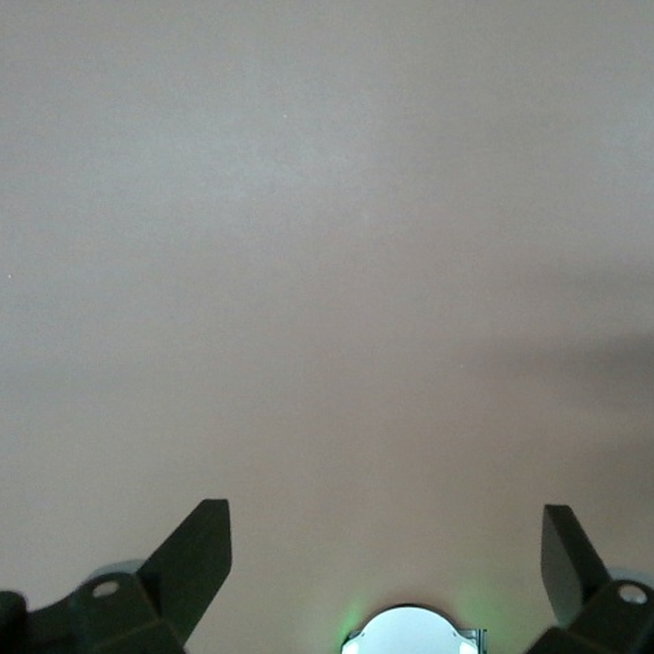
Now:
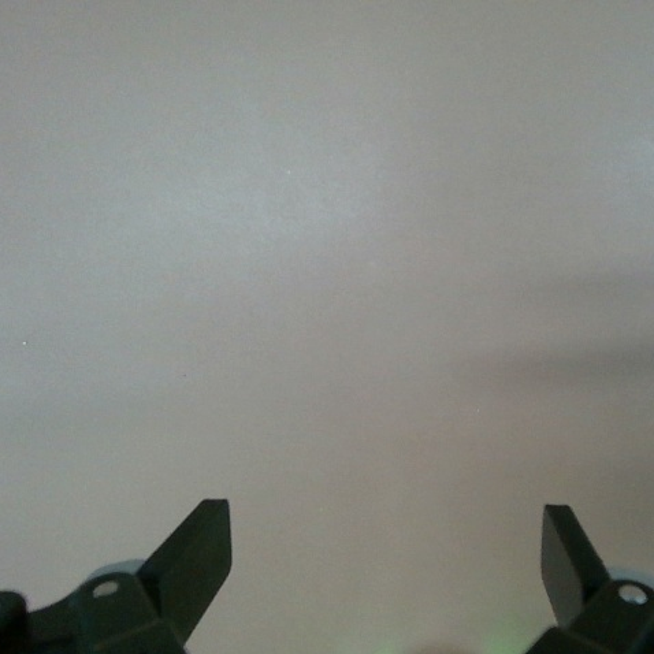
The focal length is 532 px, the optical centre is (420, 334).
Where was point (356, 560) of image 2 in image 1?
[335, 506]
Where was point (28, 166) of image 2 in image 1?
[15, 93]
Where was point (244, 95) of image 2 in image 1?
[242, 32]
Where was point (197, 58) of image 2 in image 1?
out of view
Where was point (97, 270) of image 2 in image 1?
[86, 205]
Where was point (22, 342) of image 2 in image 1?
[8, 275]
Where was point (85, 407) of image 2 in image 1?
[71, 343]
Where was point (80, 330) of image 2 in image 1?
[67, 266]
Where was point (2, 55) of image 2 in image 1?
out of view
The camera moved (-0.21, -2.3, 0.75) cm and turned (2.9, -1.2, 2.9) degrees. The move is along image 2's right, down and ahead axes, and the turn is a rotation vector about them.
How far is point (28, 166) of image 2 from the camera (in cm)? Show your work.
In image 1: (15, 93)
Lens distortion: small
Without the rotation = (15, 93) rotated by (-2.9, 1.2, -2.9) degrees = (30, 148)
Shift in y = 148 - 166 = -18 px
Pixels from centre = 148 - 334 = -186 px
Depth = (focal length * move down - pixels from centre * move ahead) / shift = (532 * (-2.3) - (-186) * 0.75) / (-18) = (-1223.6 - (-139.5)) / (-18) = -1084.1 / (-18) = 60.2 cm
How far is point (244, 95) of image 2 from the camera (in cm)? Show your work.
In image 1: (242, 32)
Lens distortion: small
Without the rotation = (242, 32) rotated by (-2.9, 1.2, -2.9) degrees = (245, 77)
Shift in y = 77 - 95 = -18 px
Pixels from centre = 77 - 334 = -257 px
Depth = (focal length * move down - pixels from centre * move ahead) / shift = (532 * (-2.3) - (-257) * 0.75) / (-18) = (-1223.6 - (-192.75)) / (-18) = -1030.85 / (-18) = 57.3 cm
